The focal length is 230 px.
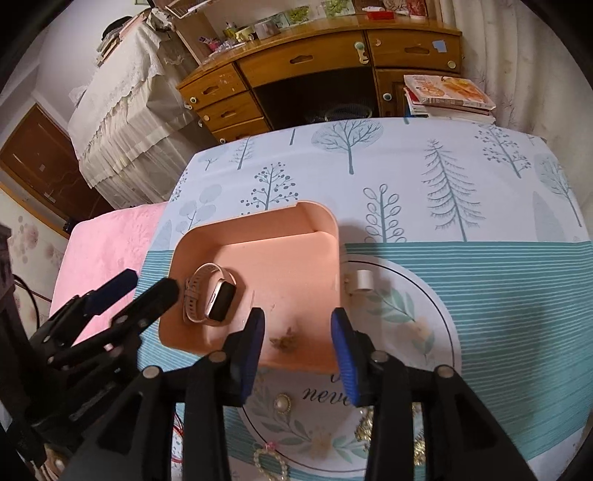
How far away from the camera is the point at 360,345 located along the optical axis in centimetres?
8.7

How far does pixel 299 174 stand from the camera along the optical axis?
26.8 cm

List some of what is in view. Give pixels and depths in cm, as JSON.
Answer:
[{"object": "shallow peach-pink plastic tray", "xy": [319, 222], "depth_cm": 20.1}, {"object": "small blurred flower-shaped trinket", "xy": [284, 341], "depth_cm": 18.8}, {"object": "desk", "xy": [463, 178], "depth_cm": 19.1}]

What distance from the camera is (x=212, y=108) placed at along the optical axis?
0.848 m

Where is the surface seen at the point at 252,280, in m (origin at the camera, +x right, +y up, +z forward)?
(-0.046, -0.026, 0.225)

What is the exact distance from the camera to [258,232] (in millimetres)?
227

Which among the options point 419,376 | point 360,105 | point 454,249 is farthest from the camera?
point 360,105

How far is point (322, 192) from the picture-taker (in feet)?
0.801

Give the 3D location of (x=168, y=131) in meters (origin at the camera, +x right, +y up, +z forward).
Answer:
(-0.653, 0.623, 0.883)

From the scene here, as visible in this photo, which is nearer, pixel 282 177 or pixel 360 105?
pixel 282 177

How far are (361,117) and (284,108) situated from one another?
37.7 centimetres

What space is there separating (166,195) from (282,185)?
1492 mm

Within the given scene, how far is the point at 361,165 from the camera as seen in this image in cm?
24.2

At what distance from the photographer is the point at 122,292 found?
0.489 ft

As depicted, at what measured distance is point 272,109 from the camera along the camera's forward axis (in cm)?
90.0

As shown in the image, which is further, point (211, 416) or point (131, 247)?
point (131, 247)

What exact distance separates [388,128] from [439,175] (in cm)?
10.4

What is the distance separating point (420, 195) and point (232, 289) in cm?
21.4
